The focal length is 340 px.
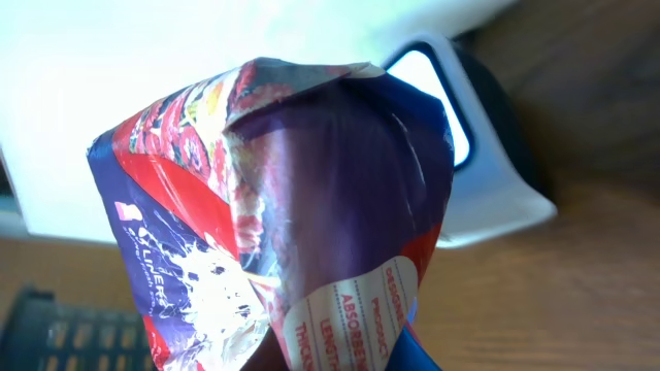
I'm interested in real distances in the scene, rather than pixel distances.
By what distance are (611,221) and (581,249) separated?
2.1 centimetres

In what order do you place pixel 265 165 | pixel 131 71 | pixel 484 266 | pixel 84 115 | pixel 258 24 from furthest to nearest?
1. pixel 84 115
2. pixel 131 71
3. pixel 258 24
4. pixel 484 266
5. pixel 265 165

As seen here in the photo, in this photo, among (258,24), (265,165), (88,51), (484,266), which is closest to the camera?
(265,165)

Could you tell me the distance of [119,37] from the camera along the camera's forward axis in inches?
10.96

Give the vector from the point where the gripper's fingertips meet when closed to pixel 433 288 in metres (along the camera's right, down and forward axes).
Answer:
(0.082, 0.045, 0.162)

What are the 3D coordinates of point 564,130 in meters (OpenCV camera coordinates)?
(0.148, -0.033, 0.206)

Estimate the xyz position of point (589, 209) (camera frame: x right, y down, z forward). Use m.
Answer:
(0.147, 0.014, 0.186)

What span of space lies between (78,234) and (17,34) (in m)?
0.542

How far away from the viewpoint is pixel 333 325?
63 millimetres

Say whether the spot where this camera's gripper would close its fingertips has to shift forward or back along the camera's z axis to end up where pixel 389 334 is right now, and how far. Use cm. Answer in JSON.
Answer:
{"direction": "back", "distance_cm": 2.8}

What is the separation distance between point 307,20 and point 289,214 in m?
0.241

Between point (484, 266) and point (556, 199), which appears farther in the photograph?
point (484, 266)

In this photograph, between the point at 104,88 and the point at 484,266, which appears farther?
the point at 104,88

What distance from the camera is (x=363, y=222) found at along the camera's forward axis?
6.7 cm

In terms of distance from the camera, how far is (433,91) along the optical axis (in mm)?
193

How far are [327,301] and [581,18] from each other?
0.844 feet

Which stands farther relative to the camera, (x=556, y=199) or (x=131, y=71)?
(x=131, y=71)

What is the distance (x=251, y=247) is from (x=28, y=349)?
0.419m

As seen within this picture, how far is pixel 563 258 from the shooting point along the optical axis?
0.625 feet

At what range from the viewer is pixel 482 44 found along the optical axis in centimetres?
27.4

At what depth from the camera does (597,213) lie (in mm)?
182

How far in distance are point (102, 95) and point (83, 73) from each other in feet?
0.096

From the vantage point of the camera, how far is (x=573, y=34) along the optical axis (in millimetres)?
215

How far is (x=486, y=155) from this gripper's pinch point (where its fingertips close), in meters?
0.126

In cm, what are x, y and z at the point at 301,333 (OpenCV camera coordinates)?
(-0.5, 2.8, 6.2)

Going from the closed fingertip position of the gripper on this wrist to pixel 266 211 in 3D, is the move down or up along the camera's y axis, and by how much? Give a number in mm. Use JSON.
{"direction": "up", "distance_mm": 29}

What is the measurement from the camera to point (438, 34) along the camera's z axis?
0.630 feet
